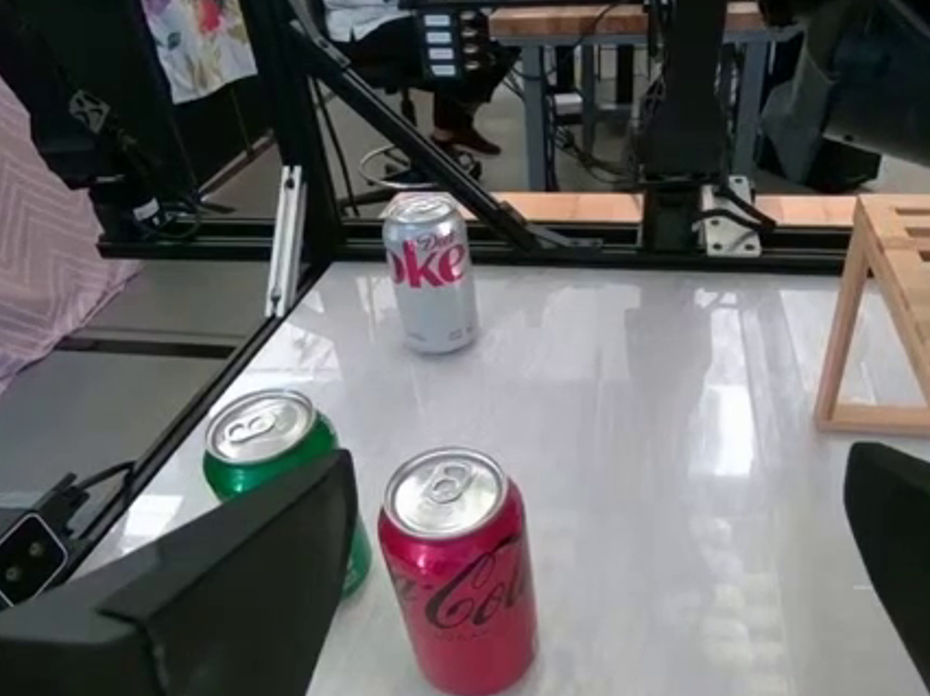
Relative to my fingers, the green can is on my left.
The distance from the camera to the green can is 34.6 cm.
